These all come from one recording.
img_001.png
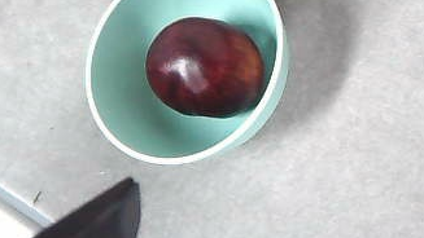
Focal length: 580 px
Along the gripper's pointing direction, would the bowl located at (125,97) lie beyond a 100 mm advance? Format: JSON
{"result": true}

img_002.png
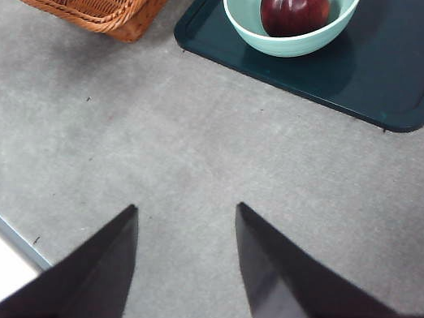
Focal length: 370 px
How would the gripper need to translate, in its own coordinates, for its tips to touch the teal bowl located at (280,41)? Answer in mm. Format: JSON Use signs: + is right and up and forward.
{"right_mm": 79, "up_mm": 29, "forward_mm": 206}

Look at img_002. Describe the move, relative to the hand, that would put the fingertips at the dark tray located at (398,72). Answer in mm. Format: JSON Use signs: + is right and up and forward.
{"right_mm": 185, "up_mm": 1, "forward_mm": 211}

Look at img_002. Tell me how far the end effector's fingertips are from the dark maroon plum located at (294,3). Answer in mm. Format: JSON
{"result_mm": 259}

